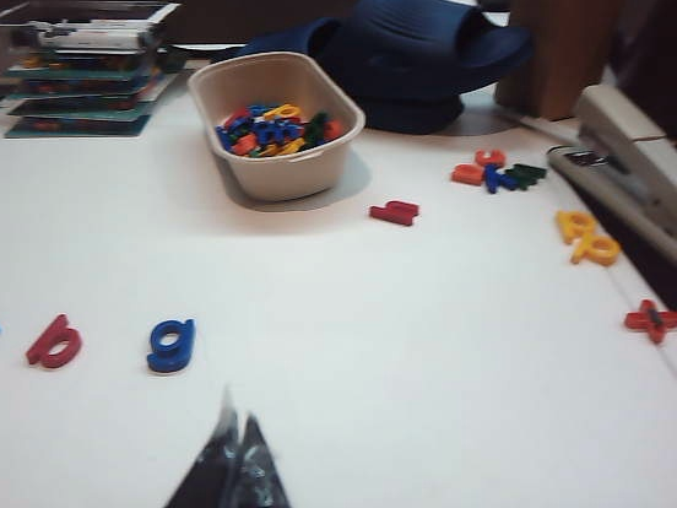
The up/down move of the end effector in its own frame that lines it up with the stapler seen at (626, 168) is 4 inches down.
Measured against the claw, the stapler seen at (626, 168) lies right.
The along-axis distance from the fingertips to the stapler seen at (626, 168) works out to 11 inches.
